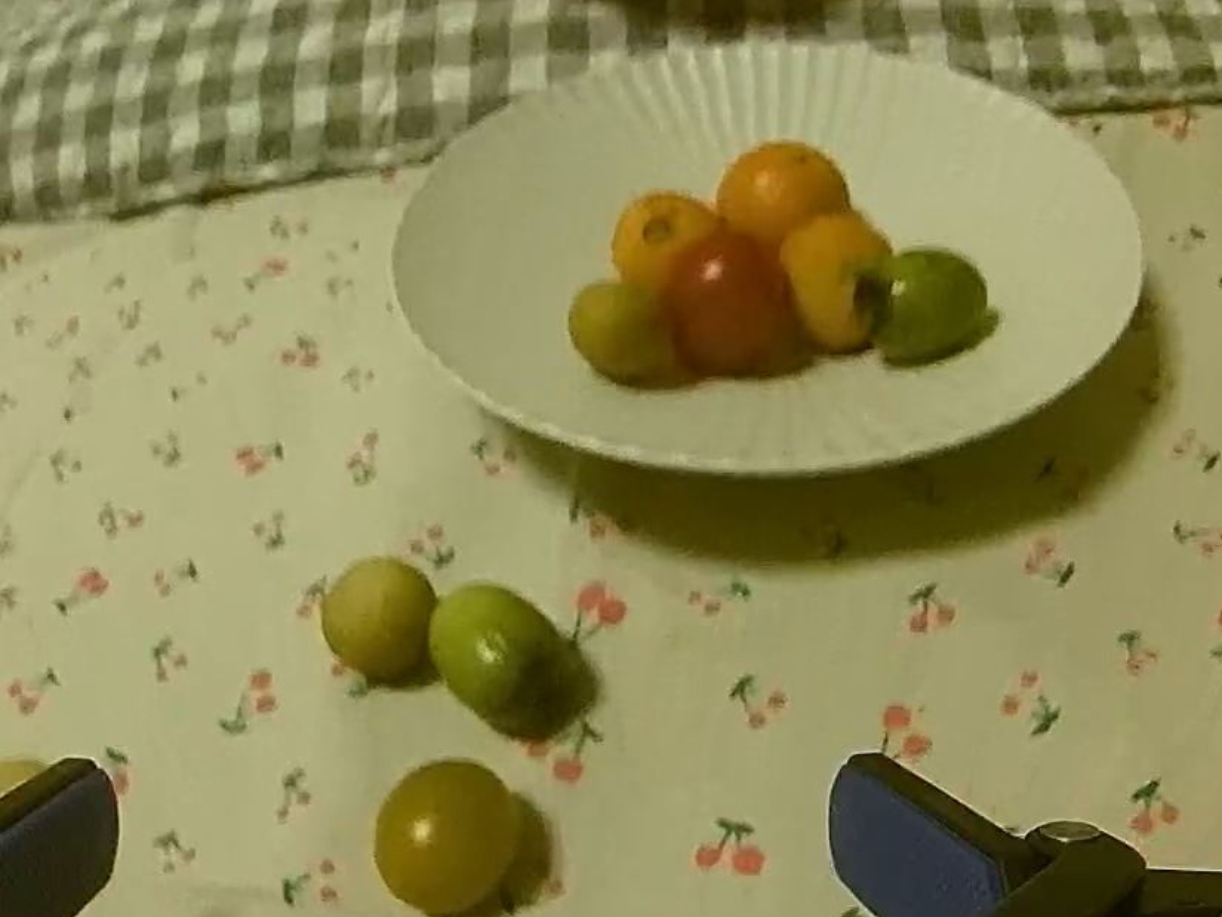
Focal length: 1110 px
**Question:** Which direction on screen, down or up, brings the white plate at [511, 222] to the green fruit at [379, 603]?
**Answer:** down

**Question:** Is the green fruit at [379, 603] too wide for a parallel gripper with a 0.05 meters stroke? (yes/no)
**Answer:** no

